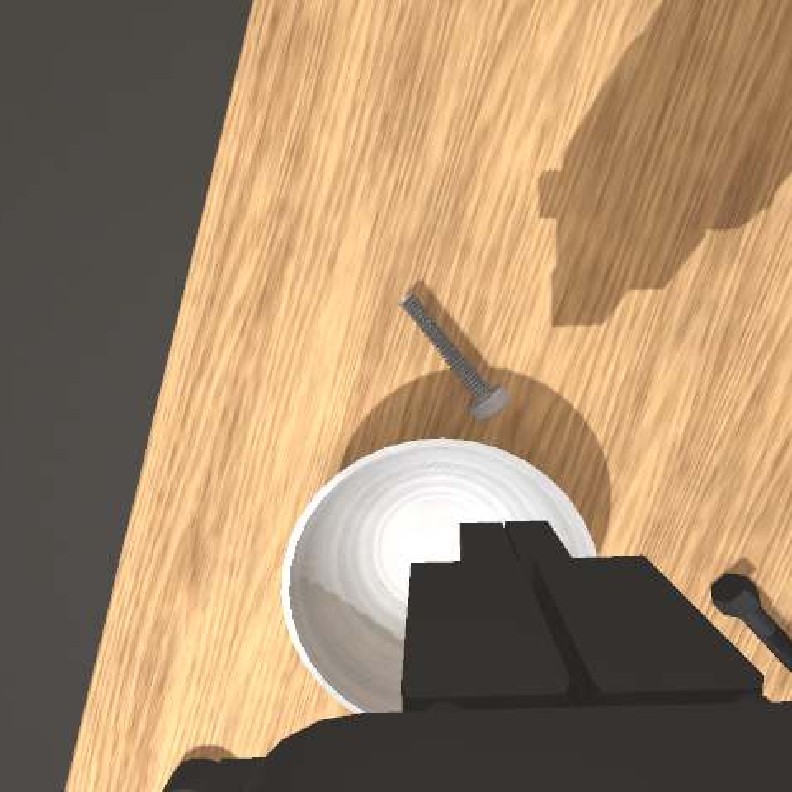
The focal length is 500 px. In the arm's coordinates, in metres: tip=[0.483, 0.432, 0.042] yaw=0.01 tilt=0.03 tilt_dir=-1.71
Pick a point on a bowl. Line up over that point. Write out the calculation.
Bowl: at (378, 546)
Spot straight below the gripper: (471, 459)
Offset right in the picture ≈ -0.047 m
Offset up in the picture ≈ -0.049 m
Picture right, in the arm's axes = (cos(yaw), sin(yaw)) = (cos(0.01), sin(0.01)) = (1.000, 0.010)
Picture up, in the arm's axes = (-sin(yaw), cos(yaw)) = (-0.010, 1.000)
Move = offset right * picture right + offset up * picture up = -0.047 * (1.000, 0.010) + (-0.049) * (-0.010, 1.000) = (-0.047, -0.049) m
Goal = tip + move = (0.483, 0.432) + (-0.047, -0.049) = (0.436, 0.383) m
Length of the move = sqrt((-0.047)^2 + (-0.049)^2) = 0.068 m
Lined up already (within 0.02 m)? 0.068 >= 0.02, so no
